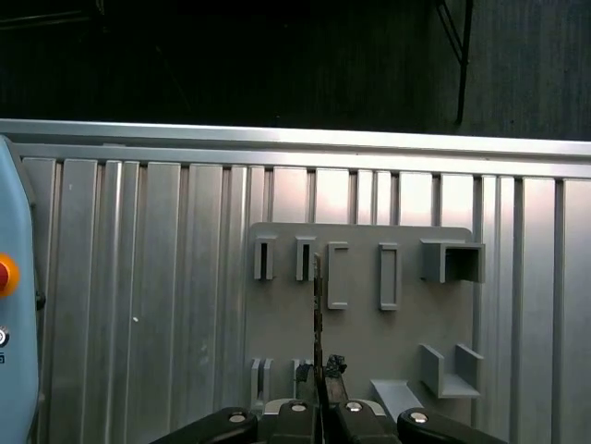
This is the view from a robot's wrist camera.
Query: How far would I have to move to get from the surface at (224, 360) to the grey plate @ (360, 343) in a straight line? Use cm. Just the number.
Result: 12.6
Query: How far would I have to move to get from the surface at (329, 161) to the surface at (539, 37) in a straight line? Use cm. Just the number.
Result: 133.4
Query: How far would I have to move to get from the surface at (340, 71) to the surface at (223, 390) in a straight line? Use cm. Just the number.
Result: 110.7
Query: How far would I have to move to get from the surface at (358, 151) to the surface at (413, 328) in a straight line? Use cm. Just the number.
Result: 17.3
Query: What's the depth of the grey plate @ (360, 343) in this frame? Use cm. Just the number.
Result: 33.4
